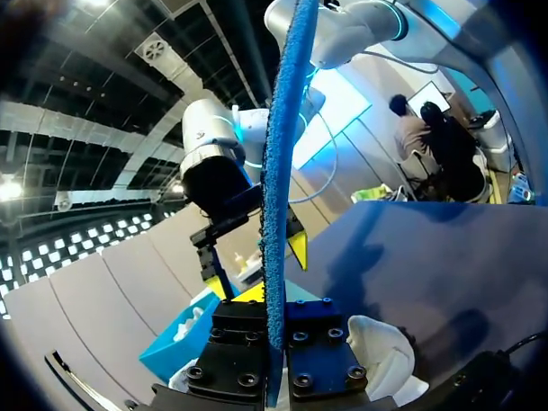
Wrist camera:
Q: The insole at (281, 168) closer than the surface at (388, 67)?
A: yes
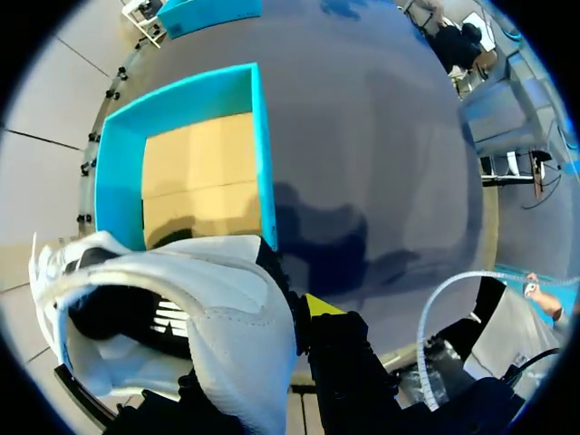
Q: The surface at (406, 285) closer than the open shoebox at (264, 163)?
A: no
